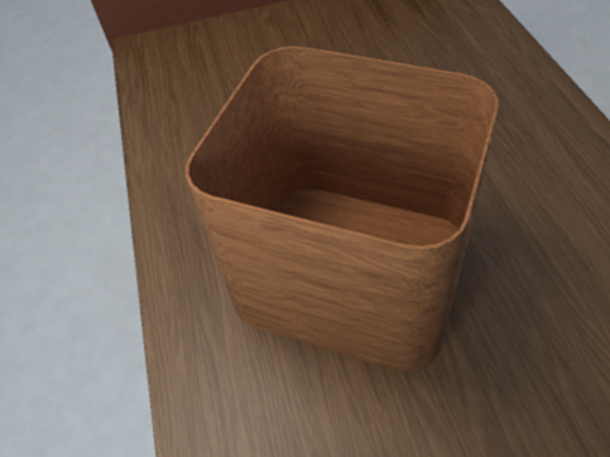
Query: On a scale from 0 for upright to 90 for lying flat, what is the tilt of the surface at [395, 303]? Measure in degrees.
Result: 0
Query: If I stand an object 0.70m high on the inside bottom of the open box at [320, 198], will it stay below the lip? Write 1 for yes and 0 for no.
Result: 0
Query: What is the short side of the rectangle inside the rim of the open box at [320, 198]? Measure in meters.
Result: 0.33
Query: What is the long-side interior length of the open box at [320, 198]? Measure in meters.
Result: 0.38
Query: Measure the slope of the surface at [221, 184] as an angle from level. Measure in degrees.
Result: 90
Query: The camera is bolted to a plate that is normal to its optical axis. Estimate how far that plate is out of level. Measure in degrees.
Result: 38
